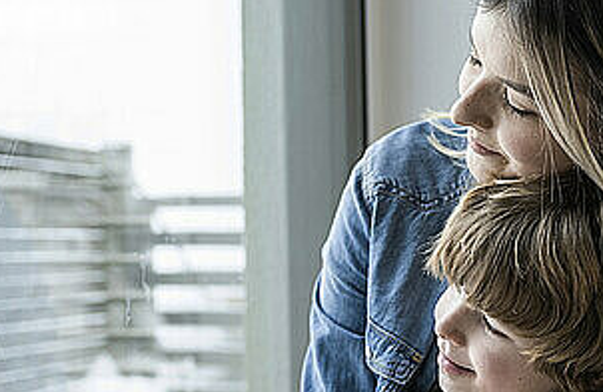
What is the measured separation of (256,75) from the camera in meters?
2.08

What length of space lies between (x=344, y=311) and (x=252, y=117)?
715 millimetres

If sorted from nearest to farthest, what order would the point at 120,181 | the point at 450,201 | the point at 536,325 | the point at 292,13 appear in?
the point at 536,325, the point at 450,201, the point at 120,181, the point at 292,13

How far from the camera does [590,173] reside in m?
1.17

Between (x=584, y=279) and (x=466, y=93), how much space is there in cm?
21

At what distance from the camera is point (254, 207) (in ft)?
6.78

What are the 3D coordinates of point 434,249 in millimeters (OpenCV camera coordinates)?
(122, 48, 1245)

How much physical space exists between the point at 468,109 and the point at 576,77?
0.34 feet

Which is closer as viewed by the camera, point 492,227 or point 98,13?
point 492,227

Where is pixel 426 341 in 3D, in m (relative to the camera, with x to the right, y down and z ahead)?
(0.12, 0.14, 1.33)

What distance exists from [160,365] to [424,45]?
810 millimetres

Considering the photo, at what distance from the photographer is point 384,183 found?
4.59 feet

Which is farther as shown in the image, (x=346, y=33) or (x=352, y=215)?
(x=346, y=33)

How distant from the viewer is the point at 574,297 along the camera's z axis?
115 centimetres

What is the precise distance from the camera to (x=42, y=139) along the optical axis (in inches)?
59.7

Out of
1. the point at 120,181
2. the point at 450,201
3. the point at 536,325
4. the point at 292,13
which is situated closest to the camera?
the point at 536,325

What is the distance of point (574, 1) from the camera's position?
119 cm

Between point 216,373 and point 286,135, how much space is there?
0.39 meters

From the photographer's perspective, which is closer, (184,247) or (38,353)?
(38,353)

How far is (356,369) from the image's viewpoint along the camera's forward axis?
4.54 feet

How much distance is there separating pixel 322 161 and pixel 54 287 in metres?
0.76

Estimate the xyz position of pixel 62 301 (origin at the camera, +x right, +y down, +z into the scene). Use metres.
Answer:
(-0.27, 0.12, 1.54)

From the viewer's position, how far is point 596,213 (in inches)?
46.7
